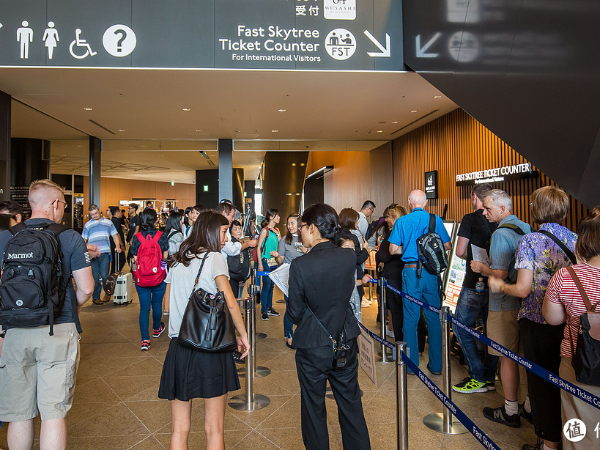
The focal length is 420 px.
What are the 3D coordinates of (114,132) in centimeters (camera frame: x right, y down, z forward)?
(-517, -258, 1149)

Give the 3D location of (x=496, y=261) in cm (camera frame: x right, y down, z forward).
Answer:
(142, 26, 304)

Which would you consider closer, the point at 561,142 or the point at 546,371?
the point at 546,371

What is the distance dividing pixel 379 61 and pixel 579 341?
5.57m

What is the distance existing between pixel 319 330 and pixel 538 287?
4.86ft

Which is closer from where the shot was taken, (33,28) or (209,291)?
(209,291)

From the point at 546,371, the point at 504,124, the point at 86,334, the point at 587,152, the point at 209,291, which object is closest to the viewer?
the point at 546,371

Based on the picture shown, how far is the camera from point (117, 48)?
6.30 m

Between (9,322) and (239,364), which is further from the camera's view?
(239,364)

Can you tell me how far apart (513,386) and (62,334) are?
317cm

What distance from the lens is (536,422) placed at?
269 cm

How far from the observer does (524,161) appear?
6.57 m

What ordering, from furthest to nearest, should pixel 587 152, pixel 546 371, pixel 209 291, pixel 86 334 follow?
pixel 86 334 > pixel 587 152 > pixel 209 291 > pixel 546 371

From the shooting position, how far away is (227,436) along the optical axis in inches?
122

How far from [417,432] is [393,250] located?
1.89m

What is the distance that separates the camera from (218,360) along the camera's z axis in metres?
2.34

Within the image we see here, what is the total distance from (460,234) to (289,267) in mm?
2017

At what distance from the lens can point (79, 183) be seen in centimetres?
2189

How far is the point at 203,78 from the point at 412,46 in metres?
3.39

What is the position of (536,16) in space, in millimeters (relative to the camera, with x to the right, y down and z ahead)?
(2215, -1953, 3941)

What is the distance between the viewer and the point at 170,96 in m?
7.93

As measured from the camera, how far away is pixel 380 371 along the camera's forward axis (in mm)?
4439

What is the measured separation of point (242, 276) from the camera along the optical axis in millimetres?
4540
